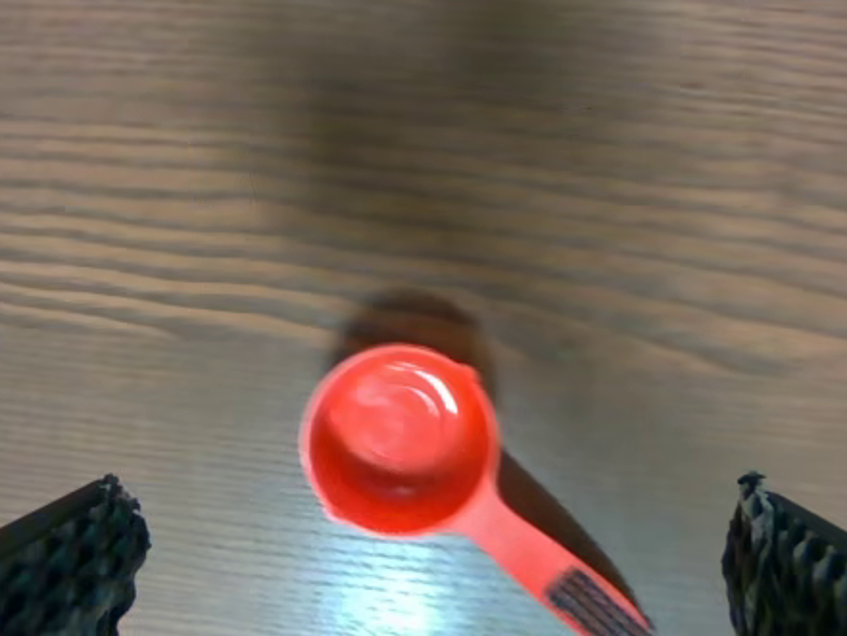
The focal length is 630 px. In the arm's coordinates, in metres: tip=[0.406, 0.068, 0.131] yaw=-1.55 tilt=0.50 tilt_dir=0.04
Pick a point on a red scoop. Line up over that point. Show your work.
Red scoop: at (402, 446)
Where the gripper would land: (440, 417)
Error right in the image ≈ -0.014 m
Error up in the image ≈ -0.012 m
Image right, in the arm's axes = (cos(yaw), sin(yaw)) = (cos(-1.55), sin(-1.55)) = (0.021, -1.000)
Image up, in the arm's axes = (-sin(yaw), cos(yaw)) = (1.000, 0.021)
Move = error right × image right + error up × image up = -0.014 × (0.021, -1.000) + (-0.012) × (1.000, 0.021) = (-0.012, 0.014) m
Target = tip + move = (0.406, 0.068) + (-0.012, 0.014) = (0.394, 0.082) m
Length of the move = √((-0.012)² + 0.014²) = 0.018 m
Lined up to begin with (within 0.02 m)? 0.018 < 0.02, so yes
